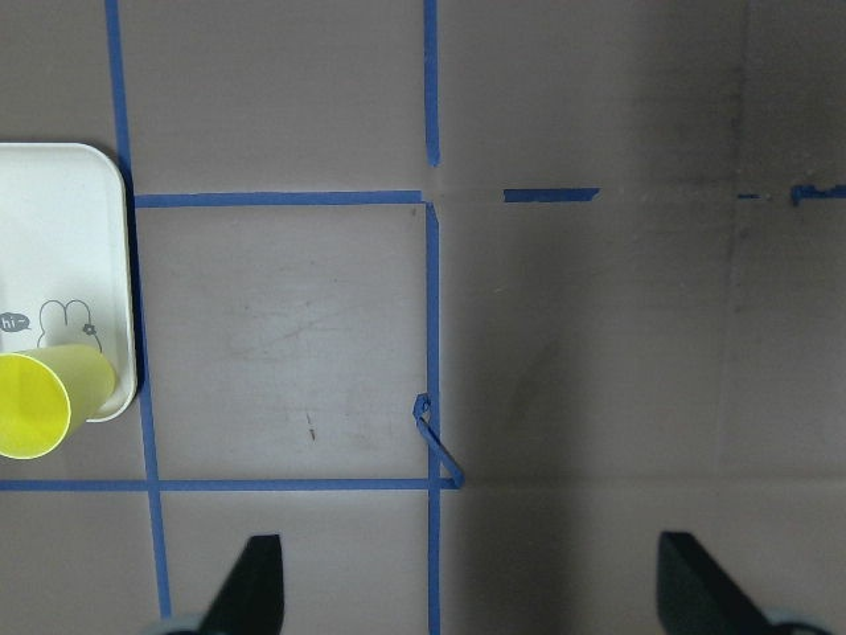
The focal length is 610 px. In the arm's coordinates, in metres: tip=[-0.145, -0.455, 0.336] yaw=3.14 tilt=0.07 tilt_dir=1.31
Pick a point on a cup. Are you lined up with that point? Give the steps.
Cup: at (74, 386)
Going straight down, the gripper lands at: (449, 320)
Gap right in the picture ≈ -0.268 m
Gap up in the picture ≈ -0.033 m
Picture right, in the arm's axes = (cos(yaw), sin(yaw)) = (cos(3.14), sin(3.14)) = (-1.000, 0.002)
Picture up, in the arm's axes = (-sin(yaw), cos(yaw)) = (-0.002, -1.000)
Move = gap right × picture right + gap up × picture up = -0.268 × (-1.000, 0.002) + (-0.033) × (-0.002, -1.000) = (0.268, 0.032) m
Goal = tip + move = (-0.145, -0.455) + (0.268, 0.032) = (0.123, -0.423) m
Distance to move = √(0.268² + 0.032²) = 0.270 m
Lined up (within 0.02 m)? 0.270 ≥ 0.02, so no
